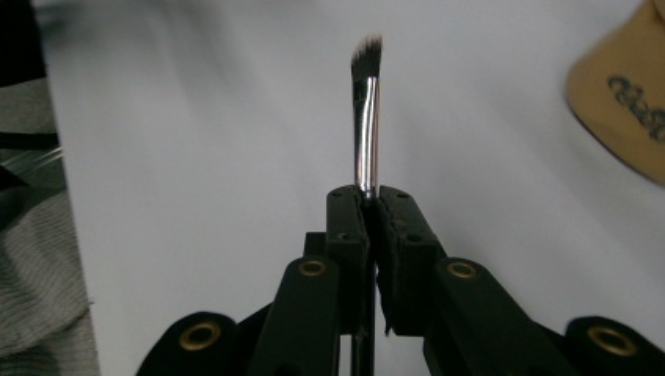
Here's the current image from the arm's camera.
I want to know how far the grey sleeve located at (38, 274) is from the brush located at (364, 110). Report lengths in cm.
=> 32.2 cm
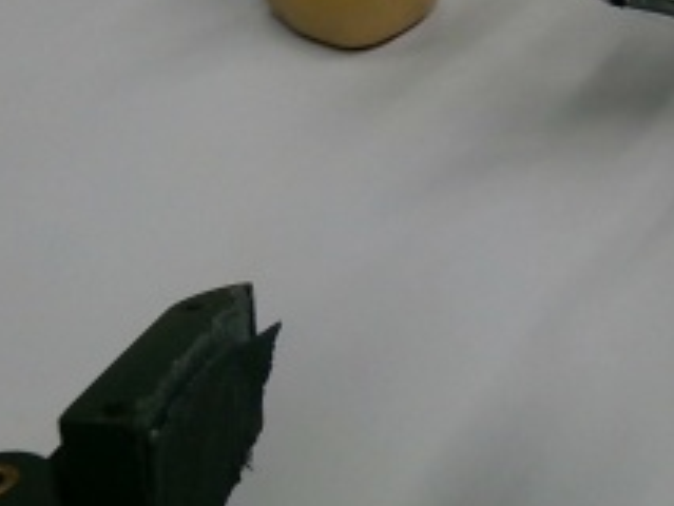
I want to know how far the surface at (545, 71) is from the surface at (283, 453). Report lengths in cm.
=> 20.6 cm
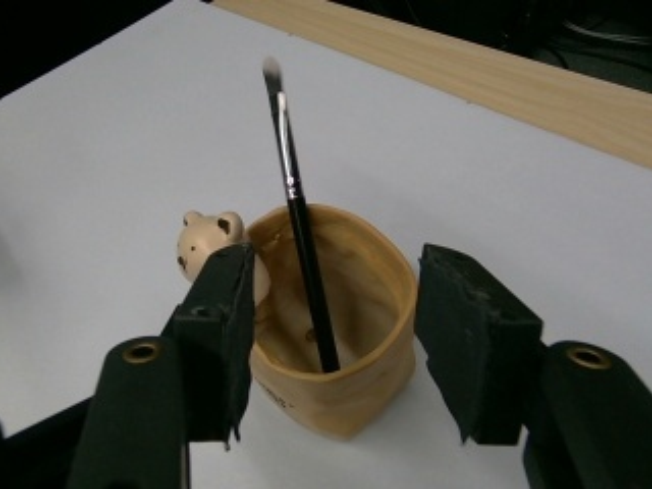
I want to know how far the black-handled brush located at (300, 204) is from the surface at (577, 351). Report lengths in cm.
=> 11.9 cm
